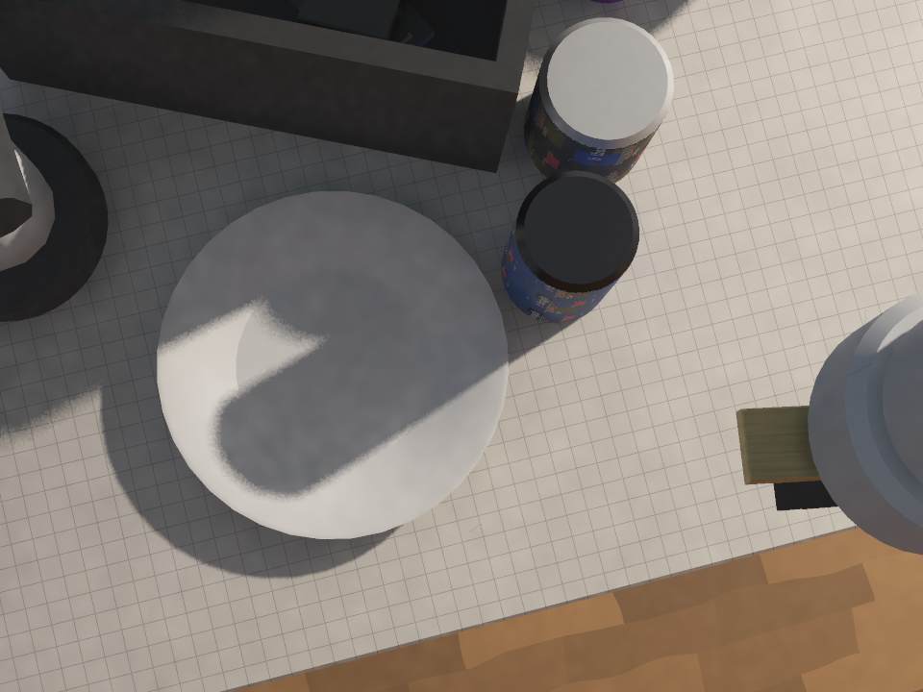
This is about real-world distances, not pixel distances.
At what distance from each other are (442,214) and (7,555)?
32.6 centimetres

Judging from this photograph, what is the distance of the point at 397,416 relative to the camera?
93.2 cm

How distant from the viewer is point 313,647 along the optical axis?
917 millimetres

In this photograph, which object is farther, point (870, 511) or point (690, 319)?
point (690, 319)

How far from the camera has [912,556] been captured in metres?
1.68

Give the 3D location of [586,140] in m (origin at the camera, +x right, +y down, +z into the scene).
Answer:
(0.068, -0.111, 0.852)

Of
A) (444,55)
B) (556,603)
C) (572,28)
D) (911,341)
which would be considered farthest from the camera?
(556,603)

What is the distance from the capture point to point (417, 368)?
93.6cm

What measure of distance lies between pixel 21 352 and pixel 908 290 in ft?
1.75

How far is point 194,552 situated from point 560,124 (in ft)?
1.07

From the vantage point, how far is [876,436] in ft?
1.46

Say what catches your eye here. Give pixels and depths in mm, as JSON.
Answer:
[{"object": "can", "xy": [569, 246], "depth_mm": 830}]

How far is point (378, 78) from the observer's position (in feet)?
2.65

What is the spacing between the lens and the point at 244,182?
0.95 metres

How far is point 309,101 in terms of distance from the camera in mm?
876

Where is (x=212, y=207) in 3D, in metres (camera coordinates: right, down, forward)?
(-0.150, -0.084, 0.948)

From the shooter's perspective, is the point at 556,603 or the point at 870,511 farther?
the point at 556,603

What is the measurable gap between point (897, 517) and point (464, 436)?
48.7 cm
